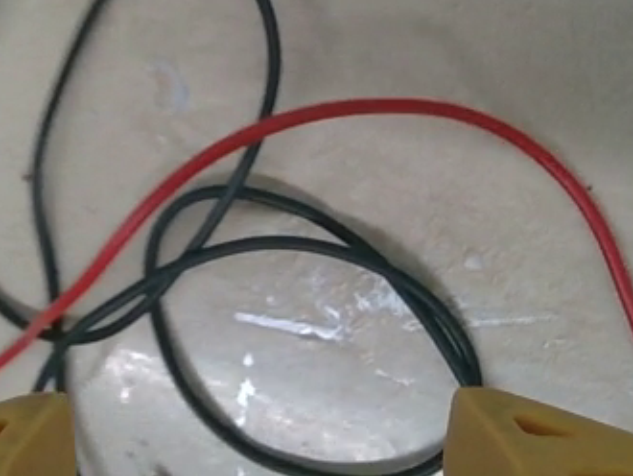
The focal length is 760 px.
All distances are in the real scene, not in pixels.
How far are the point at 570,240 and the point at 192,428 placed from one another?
0.104m

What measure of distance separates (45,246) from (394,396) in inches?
3.85

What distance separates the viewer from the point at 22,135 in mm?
196

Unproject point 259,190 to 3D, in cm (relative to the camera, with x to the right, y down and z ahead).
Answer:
(-1.4, -1.1, 17.9)

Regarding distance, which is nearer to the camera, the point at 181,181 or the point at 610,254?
the point at 610,254

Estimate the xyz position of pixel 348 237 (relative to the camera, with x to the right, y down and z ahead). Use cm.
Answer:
(0.7, -0.1, 17.7)

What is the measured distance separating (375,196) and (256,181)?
0.095 ft

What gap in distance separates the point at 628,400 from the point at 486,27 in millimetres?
85

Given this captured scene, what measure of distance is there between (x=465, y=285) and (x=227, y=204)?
58mm

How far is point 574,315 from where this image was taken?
169 mm

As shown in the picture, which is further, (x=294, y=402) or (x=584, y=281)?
(x=294, y=402)

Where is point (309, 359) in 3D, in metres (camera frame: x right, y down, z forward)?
(-0.002, 0.029, 0.187)

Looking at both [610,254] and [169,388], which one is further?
[169,388]

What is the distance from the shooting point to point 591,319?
6.63 inches

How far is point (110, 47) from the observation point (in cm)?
18.4

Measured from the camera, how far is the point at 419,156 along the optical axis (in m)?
0.171

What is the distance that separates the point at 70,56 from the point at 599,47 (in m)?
0.125

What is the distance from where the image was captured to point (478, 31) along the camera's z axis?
162 mm

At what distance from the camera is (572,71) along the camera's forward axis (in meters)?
0.159

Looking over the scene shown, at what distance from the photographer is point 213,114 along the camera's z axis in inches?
7.13

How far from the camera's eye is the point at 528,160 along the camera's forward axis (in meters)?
0.165
